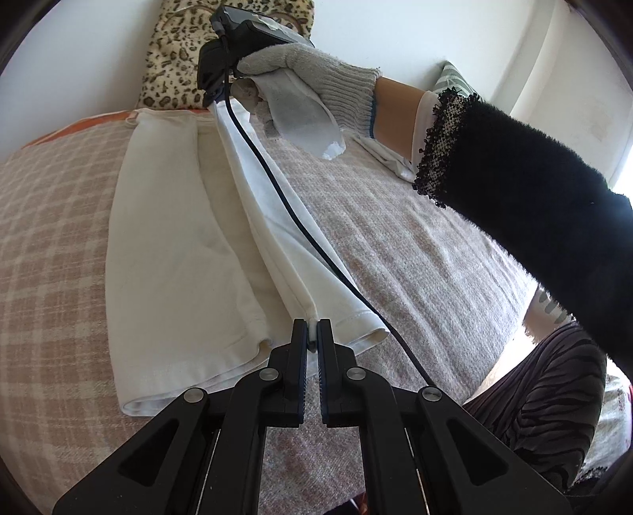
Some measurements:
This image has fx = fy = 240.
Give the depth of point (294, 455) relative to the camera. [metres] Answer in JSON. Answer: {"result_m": 0.103}
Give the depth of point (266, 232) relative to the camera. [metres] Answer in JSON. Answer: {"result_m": 0.153}
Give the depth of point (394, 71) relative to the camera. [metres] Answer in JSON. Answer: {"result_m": 0.588}
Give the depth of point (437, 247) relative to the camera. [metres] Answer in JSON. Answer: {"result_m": 0.294}
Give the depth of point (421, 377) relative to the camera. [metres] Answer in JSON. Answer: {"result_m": 0.160}
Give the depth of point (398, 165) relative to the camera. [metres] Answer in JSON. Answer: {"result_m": 0.405}
